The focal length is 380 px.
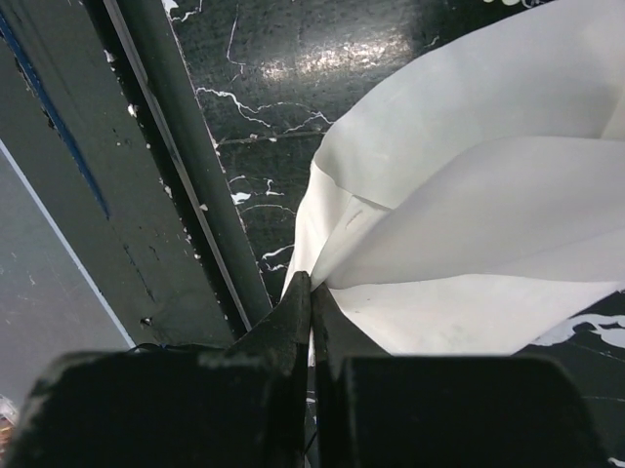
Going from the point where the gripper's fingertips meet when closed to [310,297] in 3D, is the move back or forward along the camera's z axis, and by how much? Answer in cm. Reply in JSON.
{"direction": "back", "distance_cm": 3.1}

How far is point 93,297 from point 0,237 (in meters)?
0.09

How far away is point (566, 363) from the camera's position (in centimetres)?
21.2

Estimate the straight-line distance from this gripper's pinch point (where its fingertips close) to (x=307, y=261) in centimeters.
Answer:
7.9

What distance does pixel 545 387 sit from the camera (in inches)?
1.25

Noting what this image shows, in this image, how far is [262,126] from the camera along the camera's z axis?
0.630 ft

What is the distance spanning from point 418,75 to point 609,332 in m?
0.16

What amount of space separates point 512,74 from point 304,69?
0.09 m

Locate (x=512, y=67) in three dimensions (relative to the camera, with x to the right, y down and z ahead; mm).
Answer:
(74, -64, 143)

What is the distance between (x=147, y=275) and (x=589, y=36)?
28.8cm

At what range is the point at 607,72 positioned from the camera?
0.14 metres

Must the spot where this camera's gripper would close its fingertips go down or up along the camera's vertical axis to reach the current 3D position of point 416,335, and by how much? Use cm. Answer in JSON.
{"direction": "down", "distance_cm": 4.0}

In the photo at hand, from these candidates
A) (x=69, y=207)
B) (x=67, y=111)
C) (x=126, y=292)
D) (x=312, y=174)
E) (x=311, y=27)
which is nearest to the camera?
(x=311, y=27)

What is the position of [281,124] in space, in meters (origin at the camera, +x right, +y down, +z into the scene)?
(-0.017, -0.056, 0.188)

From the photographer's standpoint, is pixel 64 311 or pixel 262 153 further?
pixel 64 311

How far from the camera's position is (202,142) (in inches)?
8.49

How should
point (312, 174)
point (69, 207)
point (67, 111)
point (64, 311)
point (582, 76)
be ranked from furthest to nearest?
point (64, 311)
point (69, 207)
point (67, 111)
point (312, 174)
point (582, 76)

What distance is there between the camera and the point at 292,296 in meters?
0.12

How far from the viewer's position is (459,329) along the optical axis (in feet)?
0.72

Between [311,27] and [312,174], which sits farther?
[312,174]

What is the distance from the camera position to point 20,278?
1.165ft

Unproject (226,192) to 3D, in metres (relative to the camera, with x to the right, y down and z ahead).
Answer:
(-0.055, -0.028, 0.233)

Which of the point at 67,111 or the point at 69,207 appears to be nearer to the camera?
the point at 67,111

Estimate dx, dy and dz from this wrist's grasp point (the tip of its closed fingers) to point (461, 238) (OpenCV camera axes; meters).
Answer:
(0.070, -0.019, 0.031)

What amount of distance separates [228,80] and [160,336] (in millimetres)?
234

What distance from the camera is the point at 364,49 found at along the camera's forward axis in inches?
6.19

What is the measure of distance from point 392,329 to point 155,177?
172mm
